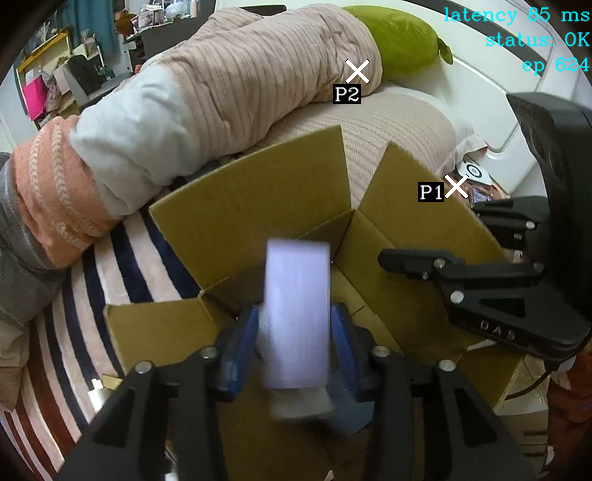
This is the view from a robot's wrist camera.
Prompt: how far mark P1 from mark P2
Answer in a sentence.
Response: I get 29.5 cm.

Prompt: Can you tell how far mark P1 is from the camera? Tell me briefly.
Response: Somewhere near 36.1 cm.

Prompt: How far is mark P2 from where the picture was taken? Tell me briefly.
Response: Depth: 30.8 cm.

